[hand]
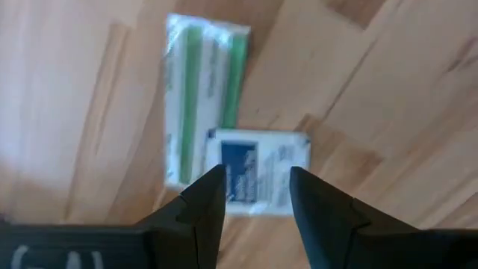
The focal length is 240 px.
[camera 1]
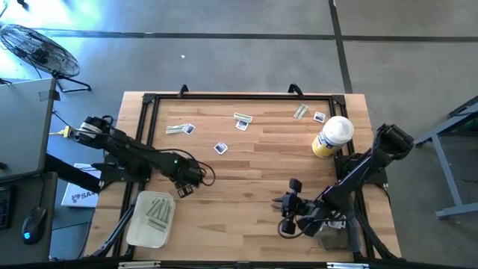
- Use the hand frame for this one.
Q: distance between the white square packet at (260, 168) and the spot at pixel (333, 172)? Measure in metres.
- 0.036 m
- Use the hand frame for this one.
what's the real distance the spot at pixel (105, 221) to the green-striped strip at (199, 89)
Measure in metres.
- 0.117 m
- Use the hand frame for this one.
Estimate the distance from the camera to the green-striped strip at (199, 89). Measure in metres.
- 0.115 m
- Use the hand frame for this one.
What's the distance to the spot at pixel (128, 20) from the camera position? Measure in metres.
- 0.109 m
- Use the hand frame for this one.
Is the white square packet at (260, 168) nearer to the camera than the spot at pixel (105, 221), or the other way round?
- the white square packet at (260, 168)
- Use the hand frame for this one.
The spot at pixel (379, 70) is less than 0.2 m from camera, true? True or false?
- true
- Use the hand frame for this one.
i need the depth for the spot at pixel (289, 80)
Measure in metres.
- 0.107 m
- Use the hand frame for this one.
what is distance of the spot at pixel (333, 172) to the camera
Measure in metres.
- 0.120 m
